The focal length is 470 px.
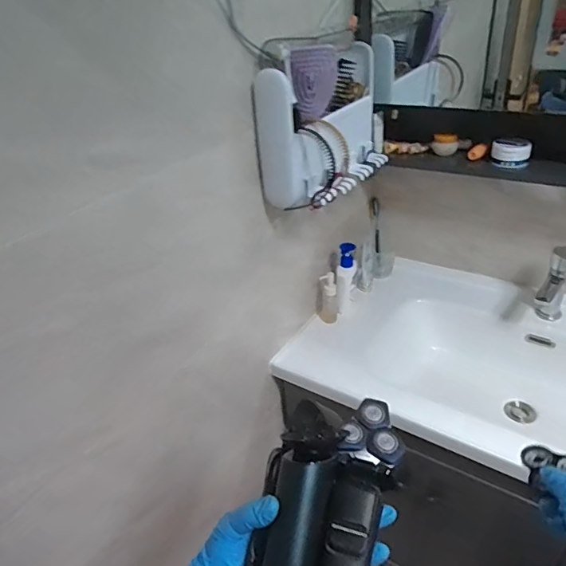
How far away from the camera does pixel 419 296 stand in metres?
1.114

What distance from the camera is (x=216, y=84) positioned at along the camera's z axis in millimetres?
660

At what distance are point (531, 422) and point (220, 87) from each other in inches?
35.42

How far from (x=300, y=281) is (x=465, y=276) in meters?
0.404

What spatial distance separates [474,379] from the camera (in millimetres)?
1070

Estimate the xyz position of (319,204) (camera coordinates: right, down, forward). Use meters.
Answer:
(0.060, -0.130, 0.779)

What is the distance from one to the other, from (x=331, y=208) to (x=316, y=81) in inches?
14.01

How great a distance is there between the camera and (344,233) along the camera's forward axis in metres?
1.126

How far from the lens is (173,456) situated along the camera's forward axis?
0.775 m

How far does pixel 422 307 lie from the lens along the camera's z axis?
1.111 m

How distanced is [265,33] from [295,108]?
113 millimetres

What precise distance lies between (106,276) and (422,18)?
1011 mm

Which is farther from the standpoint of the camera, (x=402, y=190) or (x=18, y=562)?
(x=402, y=190)

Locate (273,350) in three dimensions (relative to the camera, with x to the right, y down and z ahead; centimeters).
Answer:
(-1.9, 14.0, 97.7)

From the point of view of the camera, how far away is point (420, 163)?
3.314 ft

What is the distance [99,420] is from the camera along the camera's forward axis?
623 mm

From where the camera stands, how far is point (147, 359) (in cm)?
67.2

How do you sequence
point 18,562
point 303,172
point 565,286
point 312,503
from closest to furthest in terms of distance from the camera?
point 312,503 < point 18,562 < point 303,172 < point 565,286

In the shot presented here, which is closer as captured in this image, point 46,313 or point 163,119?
point 46,313

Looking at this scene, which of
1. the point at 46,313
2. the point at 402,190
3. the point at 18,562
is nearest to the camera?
the point at 46,313

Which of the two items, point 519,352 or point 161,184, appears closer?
point 161,184

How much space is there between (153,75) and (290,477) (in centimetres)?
47.1

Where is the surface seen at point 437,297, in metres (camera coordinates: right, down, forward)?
(0.365, 0.035, 1.108)
